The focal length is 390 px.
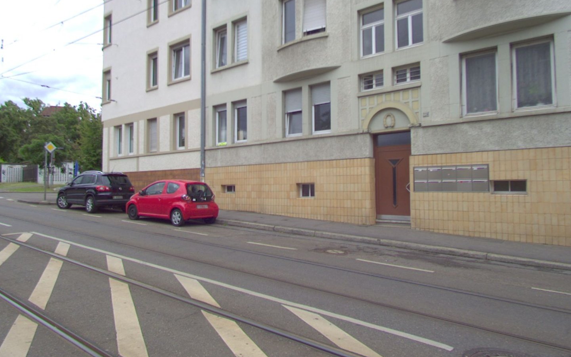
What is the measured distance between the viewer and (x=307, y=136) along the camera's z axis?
1356 centimetres

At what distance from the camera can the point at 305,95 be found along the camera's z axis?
45.1ft

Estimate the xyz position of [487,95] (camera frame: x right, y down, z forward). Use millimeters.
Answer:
(5387, -2181, 10884)

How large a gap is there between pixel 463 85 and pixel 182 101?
473 inches

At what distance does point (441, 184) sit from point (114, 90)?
60.6ft

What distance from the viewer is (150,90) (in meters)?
19.5

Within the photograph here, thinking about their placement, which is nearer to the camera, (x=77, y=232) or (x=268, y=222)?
(x=77, y=232)

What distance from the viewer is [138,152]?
20084 millimetres

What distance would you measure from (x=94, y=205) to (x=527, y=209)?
46.6ft

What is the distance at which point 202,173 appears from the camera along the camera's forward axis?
16.9 metres

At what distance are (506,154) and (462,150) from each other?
1.01m

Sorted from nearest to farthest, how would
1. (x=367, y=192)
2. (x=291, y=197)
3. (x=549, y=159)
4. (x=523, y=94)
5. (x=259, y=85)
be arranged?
(x=549, y=159) < (x=523, y=94) < (x=367, y=192) < (x=291, y=197) < (x=259, y=85)

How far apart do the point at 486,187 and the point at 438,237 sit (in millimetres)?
1715

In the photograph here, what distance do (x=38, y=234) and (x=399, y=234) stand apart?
9.47 metres

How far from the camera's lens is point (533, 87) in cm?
1007

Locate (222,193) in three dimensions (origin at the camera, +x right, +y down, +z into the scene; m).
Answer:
(-2.65, 0.61, 16.29)

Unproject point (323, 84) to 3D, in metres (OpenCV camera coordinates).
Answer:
(1.29, -3.13, 13.50)

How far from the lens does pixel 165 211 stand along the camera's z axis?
41.2 ft

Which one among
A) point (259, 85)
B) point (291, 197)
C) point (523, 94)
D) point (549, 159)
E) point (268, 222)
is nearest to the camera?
point (549, 159)

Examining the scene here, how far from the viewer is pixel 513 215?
9.96 metres

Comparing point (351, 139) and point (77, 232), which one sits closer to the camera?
point (77, 232)

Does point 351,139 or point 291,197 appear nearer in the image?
point 351,139

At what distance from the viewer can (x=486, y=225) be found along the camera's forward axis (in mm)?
10305
